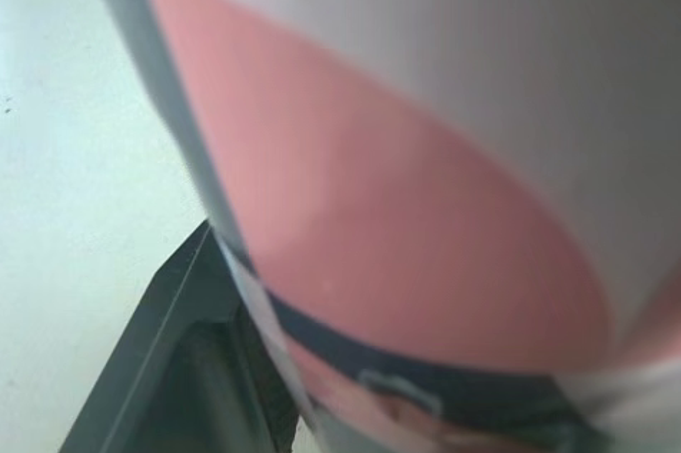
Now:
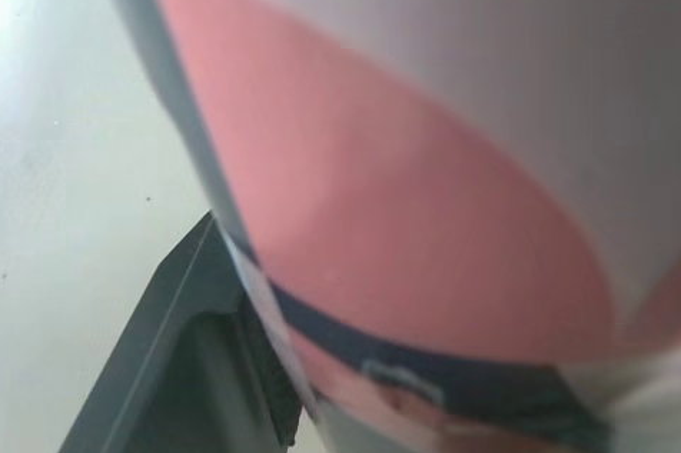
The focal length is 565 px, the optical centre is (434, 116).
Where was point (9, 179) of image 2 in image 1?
out of view
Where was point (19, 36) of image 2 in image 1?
out of view
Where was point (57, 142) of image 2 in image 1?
out of view
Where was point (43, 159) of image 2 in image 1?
out of view
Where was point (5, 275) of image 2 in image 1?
out of view
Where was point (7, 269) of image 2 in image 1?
out of view
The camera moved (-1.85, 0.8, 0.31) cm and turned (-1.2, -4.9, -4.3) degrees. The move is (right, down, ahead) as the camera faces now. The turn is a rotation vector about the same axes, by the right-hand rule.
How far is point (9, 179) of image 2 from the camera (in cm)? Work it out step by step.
In image 1: out of view, so can't triangulate
Depth ≈ 12.9 cm
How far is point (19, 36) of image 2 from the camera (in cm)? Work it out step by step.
In image 1: out of view, so can't triangulate
Depth ≈ 14.6 cm
